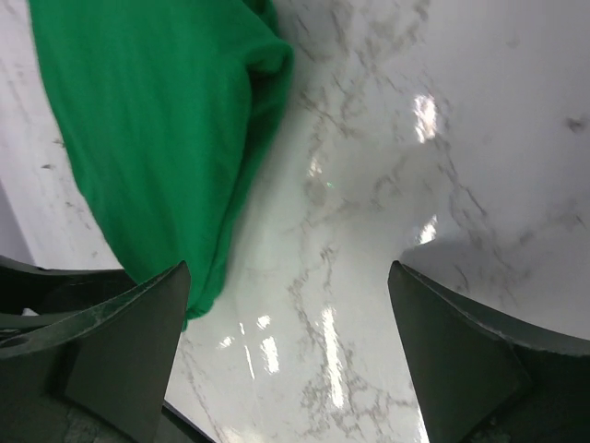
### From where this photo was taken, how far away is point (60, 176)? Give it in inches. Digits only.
15.4

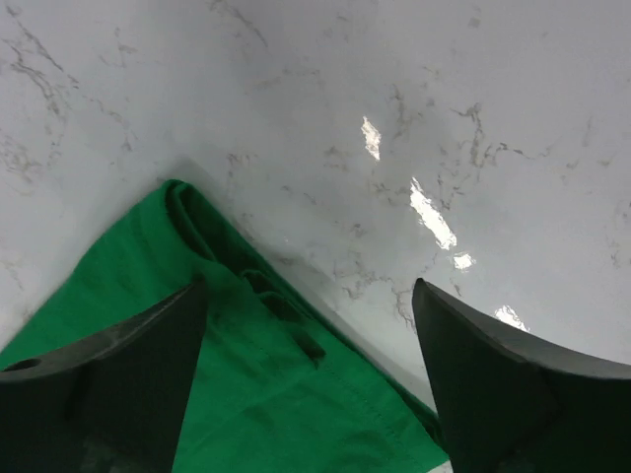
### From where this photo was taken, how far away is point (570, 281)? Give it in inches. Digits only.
6.7

